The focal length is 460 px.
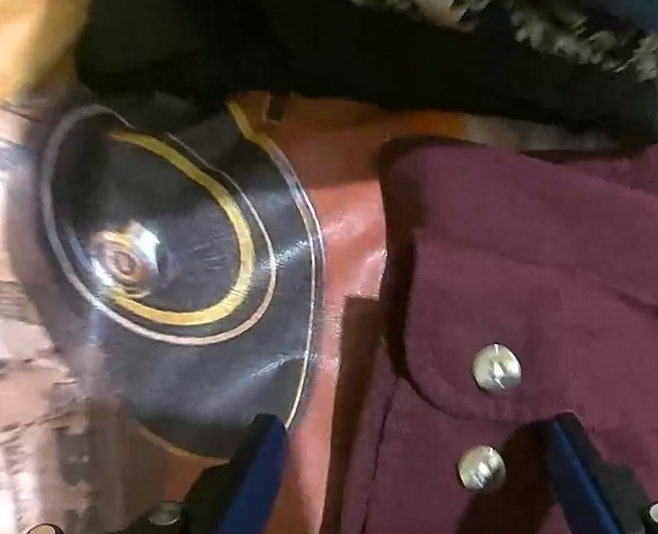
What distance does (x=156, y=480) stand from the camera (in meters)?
0.129

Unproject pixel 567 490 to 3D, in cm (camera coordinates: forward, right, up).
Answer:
(8.0, 4.9, -4.8)

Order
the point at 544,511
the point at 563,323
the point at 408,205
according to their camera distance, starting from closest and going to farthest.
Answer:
the point at 544,511, the point at 563,323, the point at 408,205

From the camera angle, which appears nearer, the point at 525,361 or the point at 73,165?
the point at 525,361

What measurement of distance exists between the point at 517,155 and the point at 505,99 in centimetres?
3.0

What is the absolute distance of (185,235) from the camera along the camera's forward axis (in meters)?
0.152

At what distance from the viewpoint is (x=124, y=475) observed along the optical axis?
12.8cm

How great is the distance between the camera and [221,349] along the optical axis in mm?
144

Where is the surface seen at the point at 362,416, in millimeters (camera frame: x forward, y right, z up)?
(121, 8, -40)

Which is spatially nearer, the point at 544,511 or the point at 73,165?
the point at 544,511

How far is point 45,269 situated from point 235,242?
6.6 centimetres

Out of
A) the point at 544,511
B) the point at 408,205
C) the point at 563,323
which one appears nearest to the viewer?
the point at 544,511

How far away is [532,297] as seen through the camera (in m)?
0.125

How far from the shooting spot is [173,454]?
0.434ft

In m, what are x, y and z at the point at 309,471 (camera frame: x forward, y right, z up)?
(0.134, -0.008, -0.063)

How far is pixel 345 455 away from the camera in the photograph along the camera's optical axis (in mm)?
136

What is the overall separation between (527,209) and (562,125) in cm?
6.2

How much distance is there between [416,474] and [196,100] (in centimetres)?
14.9

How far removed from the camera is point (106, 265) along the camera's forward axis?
0.470 feet

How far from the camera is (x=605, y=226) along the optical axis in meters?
0.136

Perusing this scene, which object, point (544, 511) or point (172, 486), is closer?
point (544, 511)

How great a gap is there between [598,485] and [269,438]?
0.235 ft

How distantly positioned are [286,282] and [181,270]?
36mm
